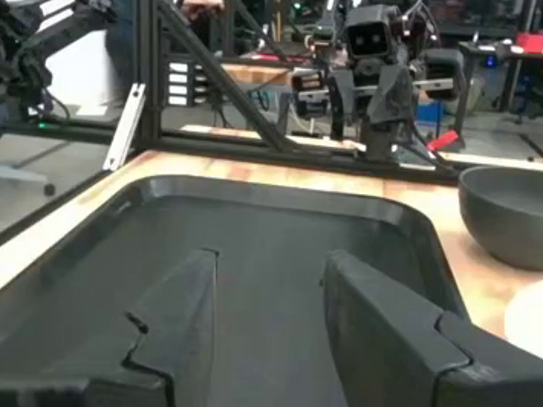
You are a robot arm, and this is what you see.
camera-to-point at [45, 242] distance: 492 mm.
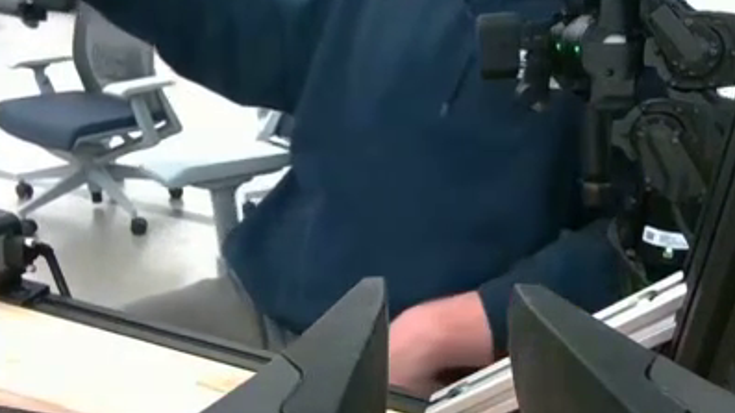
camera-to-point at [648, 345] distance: 296 mm.
